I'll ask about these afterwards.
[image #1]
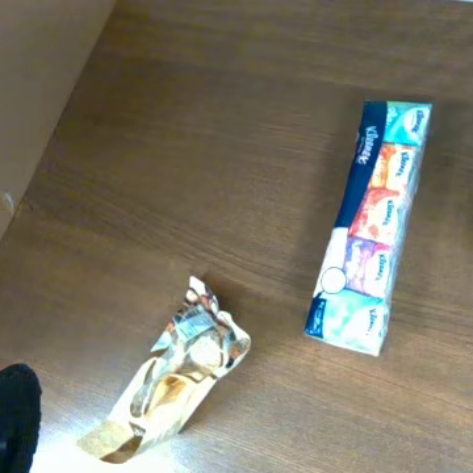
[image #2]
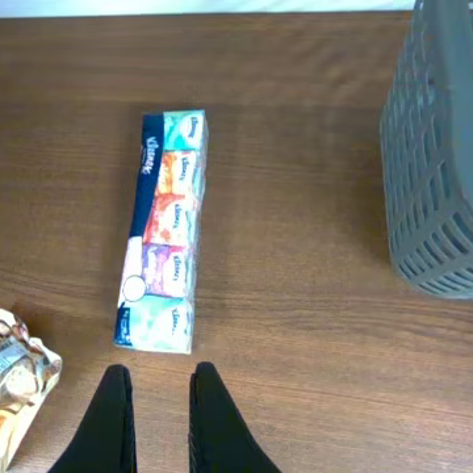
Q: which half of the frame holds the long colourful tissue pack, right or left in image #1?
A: Right.
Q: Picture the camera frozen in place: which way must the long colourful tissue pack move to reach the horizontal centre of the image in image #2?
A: Right.
